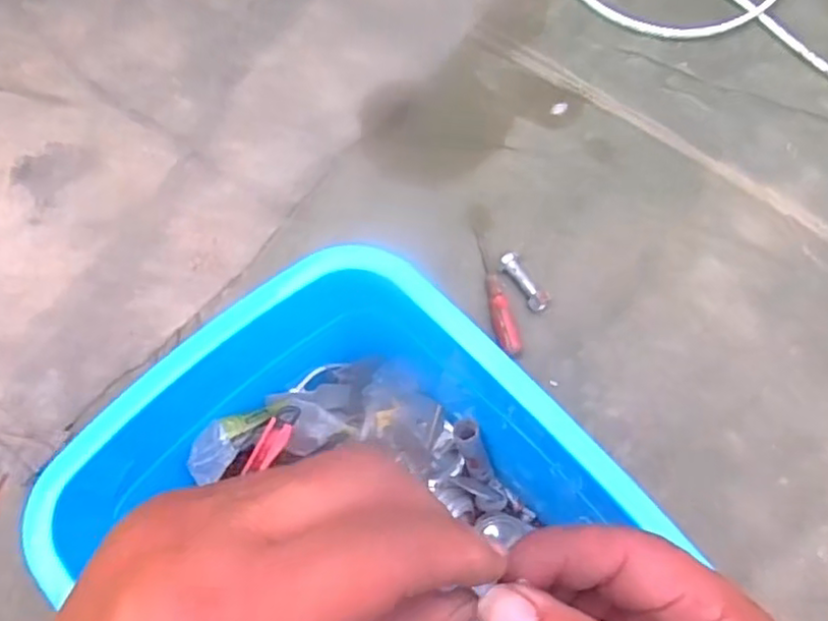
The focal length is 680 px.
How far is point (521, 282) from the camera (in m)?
0.63
